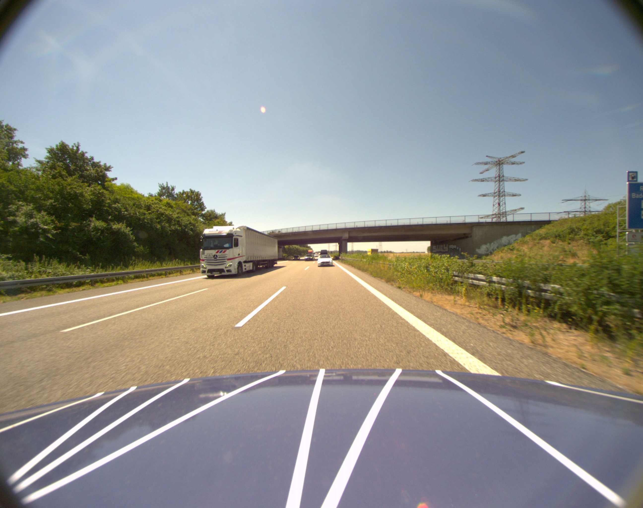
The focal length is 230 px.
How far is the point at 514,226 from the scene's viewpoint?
121ft

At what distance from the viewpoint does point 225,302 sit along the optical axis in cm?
822

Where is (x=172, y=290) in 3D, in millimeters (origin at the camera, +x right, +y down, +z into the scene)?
(-7597, 1732, 11382)

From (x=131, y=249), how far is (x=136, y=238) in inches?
104

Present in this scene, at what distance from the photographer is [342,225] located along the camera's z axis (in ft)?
166

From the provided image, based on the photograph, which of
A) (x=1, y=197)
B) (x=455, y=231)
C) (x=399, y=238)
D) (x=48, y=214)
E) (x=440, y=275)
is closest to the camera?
(x=440, y=275)

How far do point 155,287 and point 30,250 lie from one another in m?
8.85

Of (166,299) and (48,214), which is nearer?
(166,299)

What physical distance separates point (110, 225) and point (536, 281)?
84.2 ft

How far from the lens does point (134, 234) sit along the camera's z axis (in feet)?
72.2

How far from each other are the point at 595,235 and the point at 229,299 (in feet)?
143

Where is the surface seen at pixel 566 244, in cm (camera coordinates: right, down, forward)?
(3238, -160, 2996)

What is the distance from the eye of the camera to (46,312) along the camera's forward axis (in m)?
7.55

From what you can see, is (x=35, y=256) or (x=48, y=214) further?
(x=48, y=214)

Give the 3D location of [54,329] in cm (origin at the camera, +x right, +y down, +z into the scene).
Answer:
(-662, 179, 558)

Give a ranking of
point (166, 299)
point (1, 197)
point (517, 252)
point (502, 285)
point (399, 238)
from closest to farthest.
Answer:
point (502, 285), point (166, 299), point (1, 197), point (517, 252), point (399, 238)

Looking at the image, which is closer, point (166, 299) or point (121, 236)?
point (166, 299)

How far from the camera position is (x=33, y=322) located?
624cm

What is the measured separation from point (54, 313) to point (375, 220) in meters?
44.7

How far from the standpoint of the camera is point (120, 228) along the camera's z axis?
62.3 ft

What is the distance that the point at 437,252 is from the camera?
170ft

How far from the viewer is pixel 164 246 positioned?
27160 millimetres

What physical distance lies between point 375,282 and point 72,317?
1169 cm
